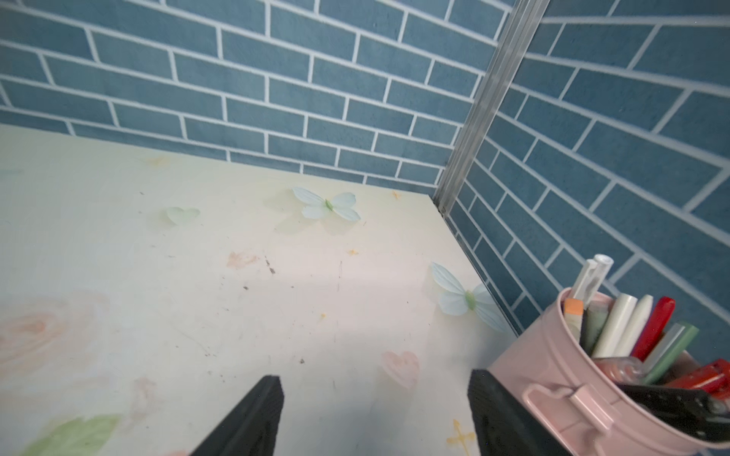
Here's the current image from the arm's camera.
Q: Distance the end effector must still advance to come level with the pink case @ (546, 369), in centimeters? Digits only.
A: 5.0
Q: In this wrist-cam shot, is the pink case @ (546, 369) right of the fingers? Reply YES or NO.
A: YES
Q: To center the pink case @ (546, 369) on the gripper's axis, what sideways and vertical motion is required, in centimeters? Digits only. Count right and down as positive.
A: 11.4, 5.8
